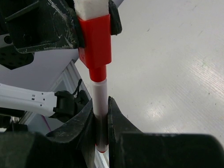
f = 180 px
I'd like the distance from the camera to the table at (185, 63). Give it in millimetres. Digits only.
447
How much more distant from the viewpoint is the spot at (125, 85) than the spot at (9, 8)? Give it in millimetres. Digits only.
439
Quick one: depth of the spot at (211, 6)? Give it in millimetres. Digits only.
448
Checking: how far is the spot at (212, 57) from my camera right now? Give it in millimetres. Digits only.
409
